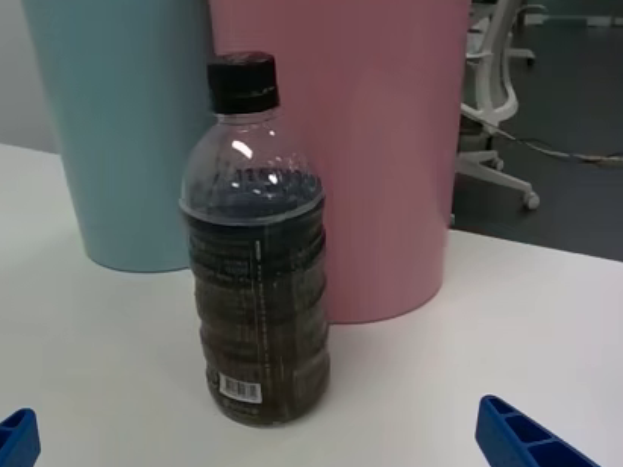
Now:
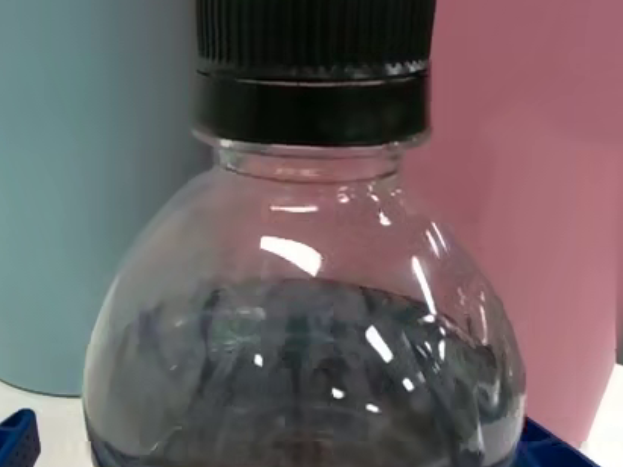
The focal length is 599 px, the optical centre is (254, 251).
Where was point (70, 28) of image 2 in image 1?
[144, 61]
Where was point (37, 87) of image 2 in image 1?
[128, 93]
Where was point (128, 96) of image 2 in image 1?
[175, 94]
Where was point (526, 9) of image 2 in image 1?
[341, 52]
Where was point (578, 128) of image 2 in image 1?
[375, 97]
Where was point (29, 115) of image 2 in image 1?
[124, 109]
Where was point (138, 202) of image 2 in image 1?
[184, 152]
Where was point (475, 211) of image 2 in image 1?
[336, 137]
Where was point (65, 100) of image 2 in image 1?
[143, 99]
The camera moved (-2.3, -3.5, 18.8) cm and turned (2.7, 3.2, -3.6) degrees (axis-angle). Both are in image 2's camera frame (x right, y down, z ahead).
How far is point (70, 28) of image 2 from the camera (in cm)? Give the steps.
Match in image 1: (144, 61)
Lens distortion: small
Without the rotation = (144, 61) rotated by (-2.7, -3.2, 3.6) degrees = (122, 82)
Shift in y = 82 − 28 = 54 px
Pixels from centre = 82 − 251 = -169 px
Depth = (focal length × move down − pixels from centre × move ahead) / shift = (599 × (-3.5) − (-169) × 18.8) / 54 = (-2096.5 − (-3177.2)) / 54 = 1080.7 / 54 = 20.0 cm
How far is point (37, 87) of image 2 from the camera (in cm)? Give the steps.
Match in image 1: (128, 93)
Lens distortion: small
Without the rotation = (128, 93) rotated by (-2.7, -3.2, 3.6) degrees = (104, 112)
Shift in x = 104 − 37 = 67 px
Pixels from centre = 104 − 254 = -150 px
Depth = (focal length × move right − pixels from centre × move ahead) / shift = (599 × (-2.3) − (-150) × 18.8) / 67 = (-1377.7 − (-2820)) / 67 = 1442.3 / 67 = 21.5 cm
